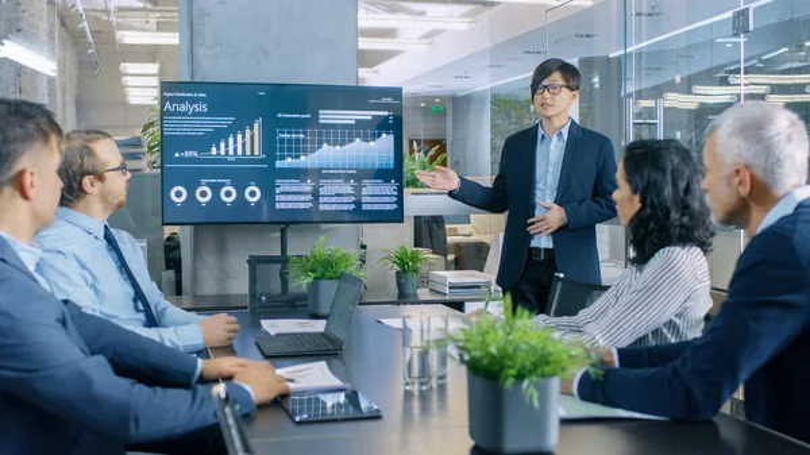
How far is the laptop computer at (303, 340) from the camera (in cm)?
256.4
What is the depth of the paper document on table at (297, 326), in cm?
293.1
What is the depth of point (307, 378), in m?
2.07
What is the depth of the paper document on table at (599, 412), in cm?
172.7
